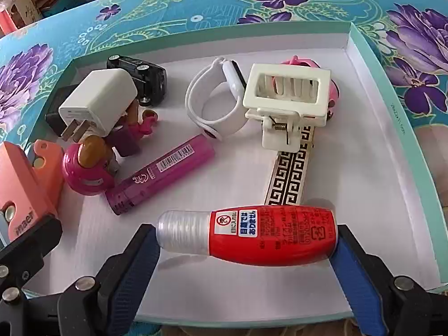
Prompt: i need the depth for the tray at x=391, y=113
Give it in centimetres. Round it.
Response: Depth: 18 centimetres.

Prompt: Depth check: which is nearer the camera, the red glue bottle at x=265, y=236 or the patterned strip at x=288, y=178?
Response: The red glue bottle is in front.

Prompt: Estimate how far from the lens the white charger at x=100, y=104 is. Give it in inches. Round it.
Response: About 6 inches.

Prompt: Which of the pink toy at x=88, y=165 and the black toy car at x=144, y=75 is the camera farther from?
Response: Farther: the black toy car

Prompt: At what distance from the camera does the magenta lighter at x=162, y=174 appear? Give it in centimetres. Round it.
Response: The magenta lighter at x=162, y=174 sits about 17 centimetres away.

